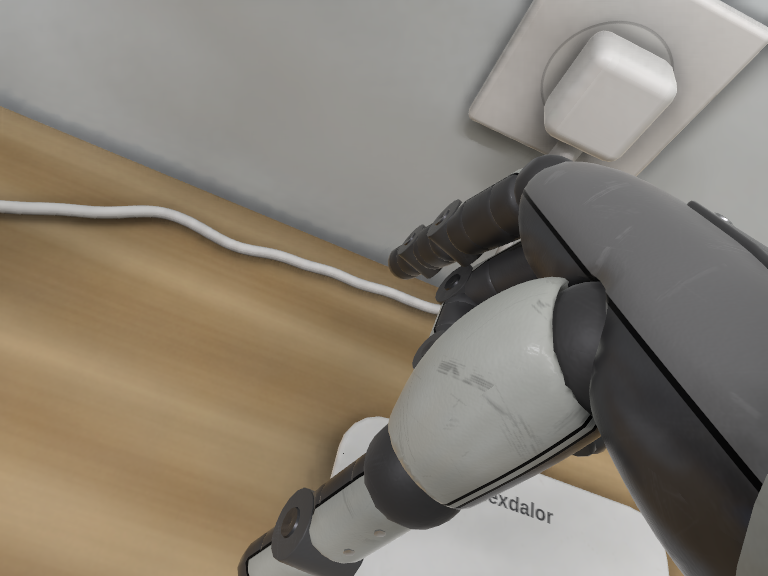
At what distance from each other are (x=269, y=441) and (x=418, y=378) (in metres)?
0.18

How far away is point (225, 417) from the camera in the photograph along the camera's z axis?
0.25 metres

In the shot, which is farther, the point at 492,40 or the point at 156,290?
the point at 156,290

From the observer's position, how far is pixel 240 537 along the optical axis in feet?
0.74

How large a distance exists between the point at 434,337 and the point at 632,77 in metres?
0.13

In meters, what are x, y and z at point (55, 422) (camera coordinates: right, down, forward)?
(-0.131, 0.054, 0.226)

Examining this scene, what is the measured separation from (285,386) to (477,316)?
0.659ft

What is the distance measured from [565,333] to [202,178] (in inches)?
11.53

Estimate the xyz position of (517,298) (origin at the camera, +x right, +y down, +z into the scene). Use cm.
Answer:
(1.9, 0.1, 8.0)

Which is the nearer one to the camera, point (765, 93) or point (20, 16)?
point (765, 93)

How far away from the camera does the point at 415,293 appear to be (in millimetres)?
333

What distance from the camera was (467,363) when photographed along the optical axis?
0.08m

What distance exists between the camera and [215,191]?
0.34 meters

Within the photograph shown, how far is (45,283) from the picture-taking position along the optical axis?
256 mm

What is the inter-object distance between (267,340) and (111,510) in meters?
0.10

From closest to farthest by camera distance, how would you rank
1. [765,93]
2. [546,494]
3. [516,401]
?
[516,401] → [765,93] → [546,494]

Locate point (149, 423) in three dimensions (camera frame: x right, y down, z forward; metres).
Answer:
(-0.099, 0.057, 0.238)

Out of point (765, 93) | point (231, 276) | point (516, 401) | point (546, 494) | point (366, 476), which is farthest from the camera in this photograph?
point (231, 276)

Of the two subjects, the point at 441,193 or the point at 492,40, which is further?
the point at 441,193

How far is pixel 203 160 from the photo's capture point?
318 millimetres

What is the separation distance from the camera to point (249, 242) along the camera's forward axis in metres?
0.31

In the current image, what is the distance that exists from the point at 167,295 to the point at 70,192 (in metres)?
0.08

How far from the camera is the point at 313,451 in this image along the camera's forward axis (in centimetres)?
25.7
